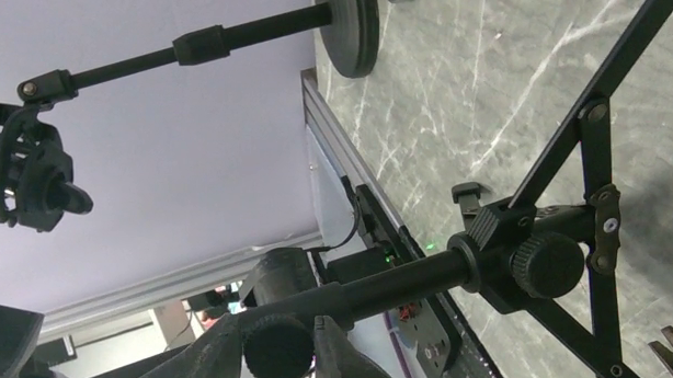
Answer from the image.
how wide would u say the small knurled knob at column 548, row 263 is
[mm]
I'd put it at 23mm.

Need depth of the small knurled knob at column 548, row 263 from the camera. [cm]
The camera is 16cm from the small knurled knob at column 548, row 263.

